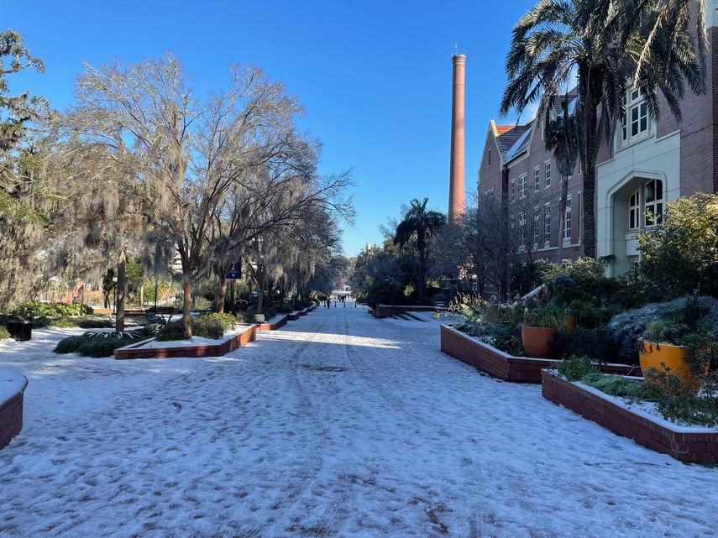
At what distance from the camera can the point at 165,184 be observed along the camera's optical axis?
1316cm

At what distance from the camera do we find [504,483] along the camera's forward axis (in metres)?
4.36

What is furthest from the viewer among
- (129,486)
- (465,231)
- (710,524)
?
(465,231)

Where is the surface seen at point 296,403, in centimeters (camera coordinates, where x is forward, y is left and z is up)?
(752, 92, -196)

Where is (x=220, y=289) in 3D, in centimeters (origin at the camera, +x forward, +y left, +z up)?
(2083, 560, -85)

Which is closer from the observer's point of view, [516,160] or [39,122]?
[39,122]

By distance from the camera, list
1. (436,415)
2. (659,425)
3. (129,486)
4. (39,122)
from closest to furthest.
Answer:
(129,486), (659,425), (436,415), (39,122)

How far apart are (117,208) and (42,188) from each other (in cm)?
428

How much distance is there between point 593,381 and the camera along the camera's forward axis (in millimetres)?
6848

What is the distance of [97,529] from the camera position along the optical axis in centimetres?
338

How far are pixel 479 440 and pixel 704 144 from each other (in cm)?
2095

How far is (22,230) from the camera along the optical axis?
803 inches

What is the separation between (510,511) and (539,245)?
32.6 metres

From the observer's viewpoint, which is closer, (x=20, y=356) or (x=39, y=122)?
(x=20, y=356)

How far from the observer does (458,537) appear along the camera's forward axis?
3.36 m

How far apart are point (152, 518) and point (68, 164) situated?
1183 centimetres

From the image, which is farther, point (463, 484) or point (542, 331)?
point (542, 331)

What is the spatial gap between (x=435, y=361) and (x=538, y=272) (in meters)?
14.3

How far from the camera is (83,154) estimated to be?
41.8 feet

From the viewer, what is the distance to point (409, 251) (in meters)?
45.9

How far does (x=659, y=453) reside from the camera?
5.02m

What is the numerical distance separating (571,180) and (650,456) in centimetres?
3264

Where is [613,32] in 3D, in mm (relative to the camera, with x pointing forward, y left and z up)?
(11039, -5452, 5074)
